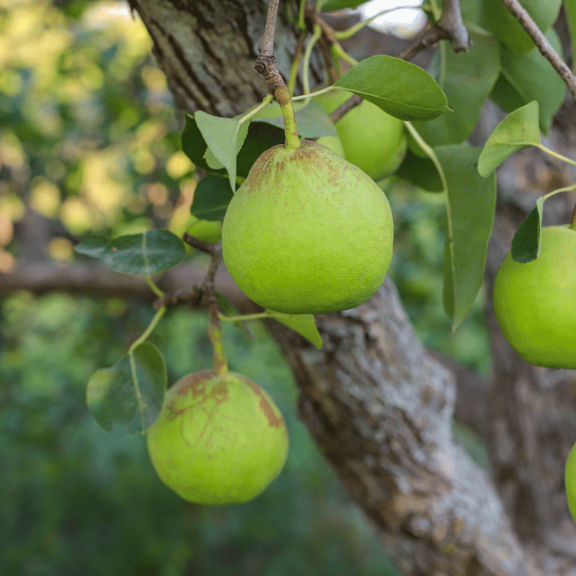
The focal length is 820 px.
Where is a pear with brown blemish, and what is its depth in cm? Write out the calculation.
Pixel: (308, 232)
Edge pixels: (247, 178), (373, 292)
Span in pixels = √((373 − 247)² + (292 − 178)²) = 170 px
Real span ≈ 6.4 cm
Distance = focal length × real span ÷ span in pixels = 820 × 6.4 ÷ 170 = 30.9 cm
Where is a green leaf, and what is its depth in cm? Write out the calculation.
Pixel: (465, 226)
Edge pixels: (454, 329), (465, 145)
Span in pixels = √((465 − 454)² + (329 − 145)²) = 184 px
Real span ≈ 9.2 cm
Distance = focal length × real span ÷ span in pixels = 820 × 9.2 ÷ 184 = 41.0 cm
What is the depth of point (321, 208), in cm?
30.2
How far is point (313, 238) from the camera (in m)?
0.300
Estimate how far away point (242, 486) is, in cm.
42.0
